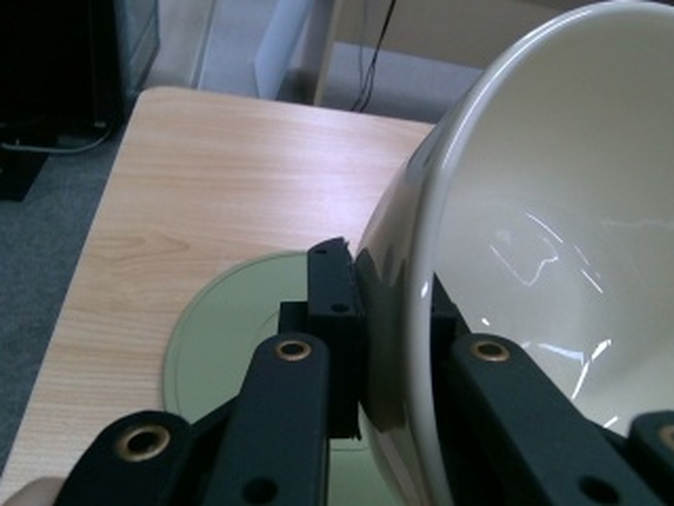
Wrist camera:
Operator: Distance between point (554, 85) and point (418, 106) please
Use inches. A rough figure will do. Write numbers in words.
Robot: seventy-four inches
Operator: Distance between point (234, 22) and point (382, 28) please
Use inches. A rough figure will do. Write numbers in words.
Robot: forty-seven inches
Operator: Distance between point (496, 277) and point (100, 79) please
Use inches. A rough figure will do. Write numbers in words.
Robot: fifty-two inches
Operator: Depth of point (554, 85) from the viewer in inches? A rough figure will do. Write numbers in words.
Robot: five inches
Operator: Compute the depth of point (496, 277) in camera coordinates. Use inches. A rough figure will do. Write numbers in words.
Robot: six inches
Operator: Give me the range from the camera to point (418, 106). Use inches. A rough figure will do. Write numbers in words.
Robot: seventy-four inches
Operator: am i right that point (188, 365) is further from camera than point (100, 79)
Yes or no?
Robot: no
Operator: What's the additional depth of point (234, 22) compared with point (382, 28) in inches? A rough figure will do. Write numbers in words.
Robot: thirty-four inches
